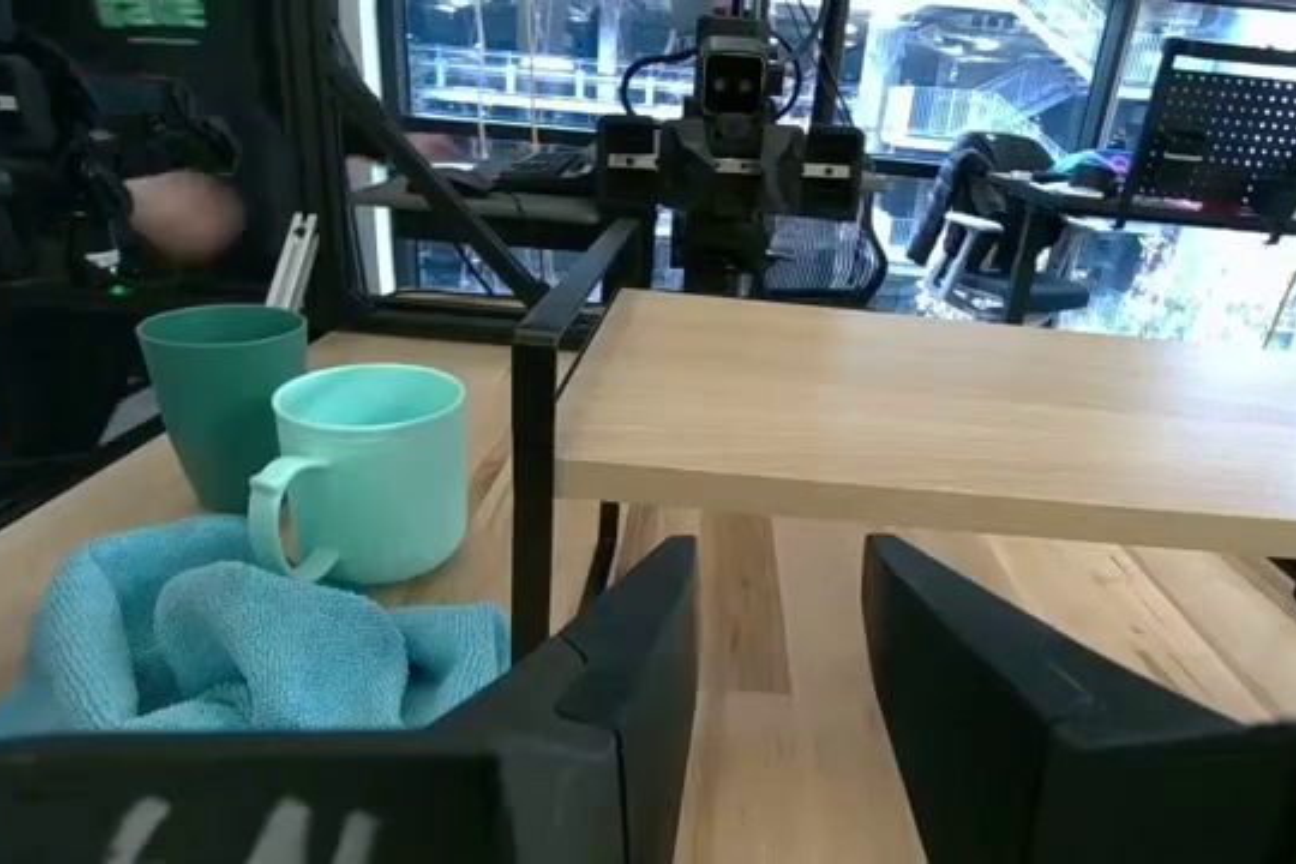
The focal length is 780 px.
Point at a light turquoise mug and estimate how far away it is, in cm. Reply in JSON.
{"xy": [370, 476], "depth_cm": 34.9}
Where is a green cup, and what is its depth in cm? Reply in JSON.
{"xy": [226, 351], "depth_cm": 38.6}
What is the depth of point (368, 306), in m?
0.765
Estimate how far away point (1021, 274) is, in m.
3.009
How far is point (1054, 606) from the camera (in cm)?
42.1
